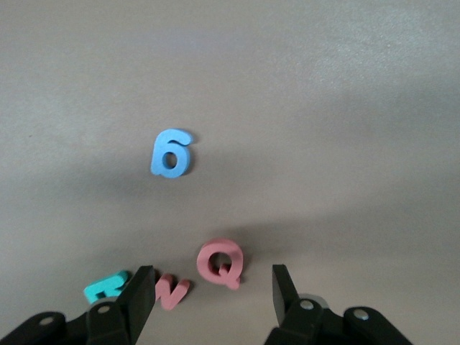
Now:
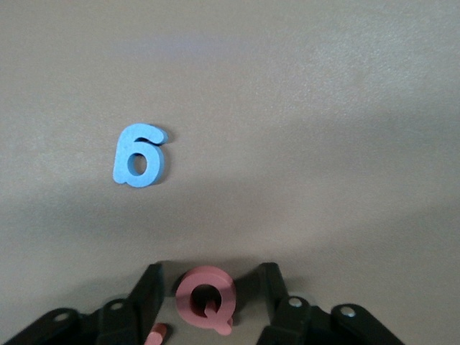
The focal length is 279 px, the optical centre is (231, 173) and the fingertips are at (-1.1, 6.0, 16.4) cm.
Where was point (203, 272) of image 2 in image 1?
[218, 242]
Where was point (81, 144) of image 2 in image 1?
[124, 142]
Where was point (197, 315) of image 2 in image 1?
[213, 274]
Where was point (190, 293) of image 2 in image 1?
[207, 258]
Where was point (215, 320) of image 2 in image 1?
[226, 278]
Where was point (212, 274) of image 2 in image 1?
[225, 245]
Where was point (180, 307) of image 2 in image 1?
[200, 268]
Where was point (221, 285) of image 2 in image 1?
[231, 253]
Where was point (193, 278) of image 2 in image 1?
[210, 247]
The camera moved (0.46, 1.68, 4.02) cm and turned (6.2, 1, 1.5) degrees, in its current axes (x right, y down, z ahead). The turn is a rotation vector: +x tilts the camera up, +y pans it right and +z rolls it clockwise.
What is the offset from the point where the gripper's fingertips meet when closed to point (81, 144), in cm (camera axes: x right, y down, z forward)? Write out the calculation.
In image 1: (124, 142)
Lens distortion: small
Without the rotation = (124, 142) rotated by (-6.2, -1, -1.5) degrees = (119, 175)
Disparity in x = 119 - 81 = 38 px
Pixels from centre = 119 - 231 = -112 px
Depth = (focal length * move right - pixels from centre * move ahead) / disparity = (279 * 0.46 - (-112) * 4.02) / 38 = (128.34 - (-450.24)) / 38 = 578.58 / 38 = 15.2 cm
Right of the camera = (x - centre x) * depth / focal length = (81 - 231) * 15.2 / 279 = -8.2 cm
Down from the camera = (y - centre y) * depth / focal length = (144 - 173) * 15.2 / 279 = -1.6 cm
From the fingertips = (right, down, depth) - fingertips = (-8.2, -1.6, 15.2) - (-1.1, 6.0, 16.4) = (-7.1, -7.6, -1.2) cm
Between the fingers? no
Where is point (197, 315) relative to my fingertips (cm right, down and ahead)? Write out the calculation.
In image 1: (213, 274)
Lens distortion: small, but the parallax is too slight for a reliable depth
Estimated depth ~ 14.9 cm
Right of the camera = (x - centre x) * depth / focal length = (197 - 231) * 14.9 / 279 = -1.8 cm
Down from the camera = (y - centre y) * depth / focal length = (315 - 173) * 14.9 / 279 = 7.6 cm
From the fingertips = (right, down, depth) - fingertips = (-1.8, 7.6, 14.9) - (-1.1, 6.0, 16.4) = (-0.7, 1.6, -1.5) cm
Between the fingers? maybe
